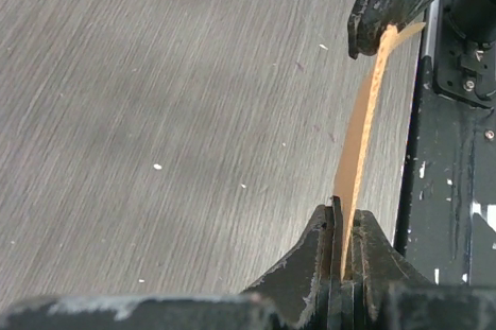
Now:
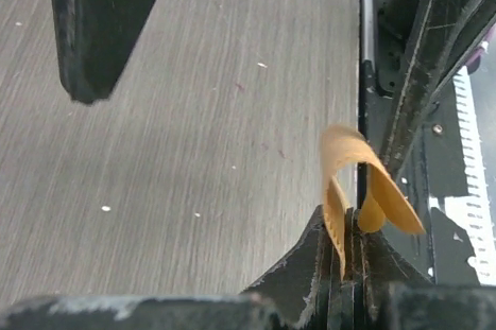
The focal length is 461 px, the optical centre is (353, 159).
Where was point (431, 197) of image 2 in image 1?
[475, 203]
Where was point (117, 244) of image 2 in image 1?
[164, 203]
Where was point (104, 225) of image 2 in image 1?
[154, 182]
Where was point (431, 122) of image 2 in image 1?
[484, 127]
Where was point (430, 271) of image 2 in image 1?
[465, 276]
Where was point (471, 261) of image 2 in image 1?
out of view
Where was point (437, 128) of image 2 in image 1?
[489, 134]
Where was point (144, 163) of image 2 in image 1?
[199, 128]
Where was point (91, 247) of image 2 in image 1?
[140, 202]
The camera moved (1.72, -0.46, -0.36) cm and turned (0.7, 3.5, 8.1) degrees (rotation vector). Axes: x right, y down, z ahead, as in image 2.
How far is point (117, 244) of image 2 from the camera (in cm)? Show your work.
Same point in image 1: (164, 203)
Lens distortion: small
Without the rotation = (164, 203) rotated by (-0.7, -3.5, -8.1) degrees = (139, 239)
Shift in x = 139 - 117 = 22 px
Pixels from centre = 139 - 353 = -214 px
Depth = (focal length * move right - pixels from centre * move ahead) / shift = (461 * 1.72 - (-214) * (-0.36)) / 22 = (792.92 - 77.04) / 22 = 715.88 / 22 = 32.5 cm
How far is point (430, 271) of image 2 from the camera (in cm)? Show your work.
Same point in image 1: (465, 276)
Lens distortion: small
Without the rotation = (465, 276) rotated by (-0.7, -3.5, -8.1) degrees = (451, 266)
Shift in x = 451 - 430 = 21 px
Pixels from centre = 451 - 353 = 98 px
Depth = (focal length * move right - pixels from centre * move ahead) / shift = (461 * 1.72 - 98 * (-0.36)) / 21 = (792.92 - (-35.28)) / 21 = 828.2 / 21 = 39.4 cm
